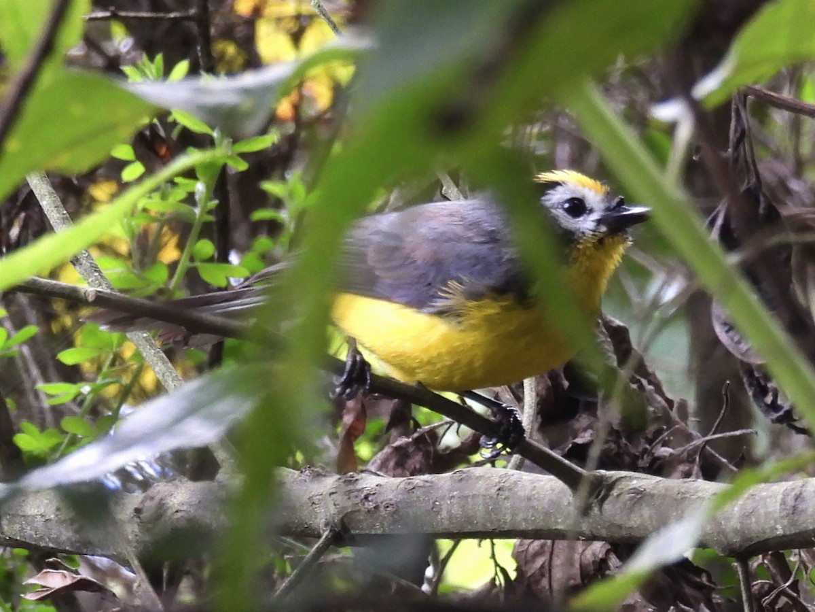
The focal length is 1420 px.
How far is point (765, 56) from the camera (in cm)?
30.4
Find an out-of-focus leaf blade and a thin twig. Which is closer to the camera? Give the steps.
Out-of-focus leaf blade: at (240, 90), depth: about 28.3 cm
Thin twig: at (137, 307), depth: about 31.6 cm
Compare the depths: 28.3 < 31.6
Answer: out-of-focus leaf blade
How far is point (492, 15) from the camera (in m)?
0.25
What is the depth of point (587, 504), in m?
0.43
